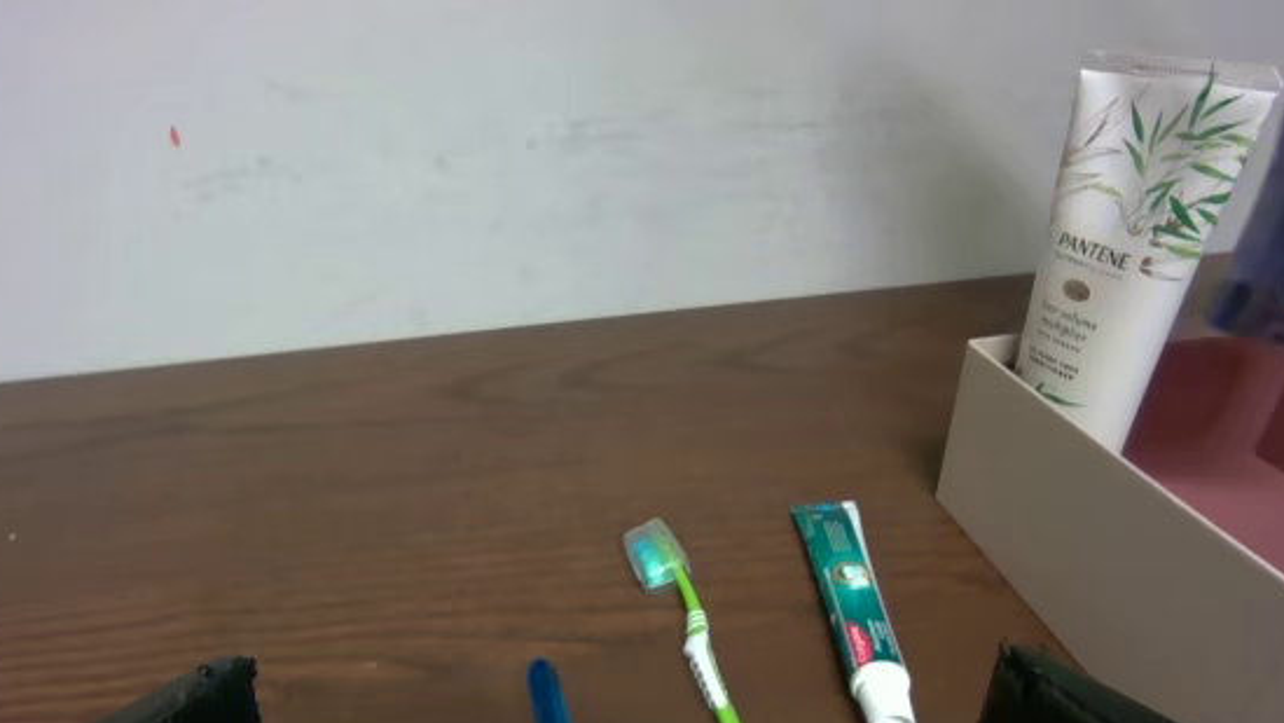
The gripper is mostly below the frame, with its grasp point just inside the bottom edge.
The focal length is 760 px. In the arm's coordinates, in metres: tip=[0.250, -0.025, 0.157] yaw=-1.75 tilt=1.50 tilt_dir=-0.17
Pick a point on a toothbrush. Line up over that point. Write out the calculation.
Toothbrush: at (656, 553)
Spot straight below the gripper: below the picture
Error right in the picture: about 0.017 m
Error up in the picture: about 0.218 m
Picture right, in the arm's axes = (cos(yaw), sin(yaw)) = (cos(-1.75), sin(-1.75)) = (-0.178, -0.984)
Picture up, in the arm's axes = (-sin(yaw), cos(yaw)) = (0.984, -0.178)
Move = error right * picture right + error up * picture up = 0.017 * (-0.178, -0.984) + 0.218 * (0.984, -0.178) = (0.211, -0.056) m
Target = tip + move = (0.250, -0.025) + (0.211, -0.056) = (0.461, -0.081) m
Distance to move = sqrt(0.211^2 + (-0.056)^2) = 0.218 m
Already lined up (within 0.02 m)? 0.218 >= 0.02, so no
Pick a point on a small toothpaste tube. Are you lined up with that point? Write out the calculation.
Small toothpaste tube: at (826, 522)
Spot straight below the gripper: below the picture
Error right in the picture: about 0.101 m
Error up in the picture: about 0.229 m
Picture right, in the arm's axes = (cos(yaw), sin(yaw)) = (cos(-1.75), sin(-1.75)) = (-0.178, -0.984)
Picture up, in the arm's axes = (-sin(yaw), cos(yaw)) = (0.984, -0.178)
Move = error right * picture right + error up * picture up = 0.101 * (-0.178, -0.984) + 0.229 * (0.984, -0.178) = (0.207, -0.140) m
Target = tip + move = (0.250, -0.025) + (0.207, -0.140) = (0.457, -0.165) m
Distance to move = sqrt(0.207^2 + (-0.140)^2) = 0.250 m
Lined up (within 0.02 m)? 0.250 >= 0.02, so no
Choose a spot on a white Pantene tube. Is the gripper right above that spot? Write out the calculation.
White Pantene tube: at (1170, 113)
Spot straight below the gripper: below the picture
Error right in the picture: about 0.194 m
Error up in the picture: about 0.214 m
Picture right, in the arm's axes = (cos(yaw), sin(yaw)) = (cos(-1.75), sin(-1.75)) = (-0.178, -0.984)
Picture up, in the arm's axes = (-sin(yaw), cos(yaw)) = (0.984, -0.178)
Move = error right * picture right + error up * picture up = 0.194 * (-0.178, -0.984) + 0.214 * (0.984, -0.178) = (0.176, -0.229) m
Target = tip + move = (0.250, -0.025) + (0.176, -0.229) = (0.426, -0.254) m
Distance to move = sqrt(0.176^2 + (-0.229)^2) = 0.289 m
Lined up (within 0.02 m)? 0.289 >= 0.02, so no
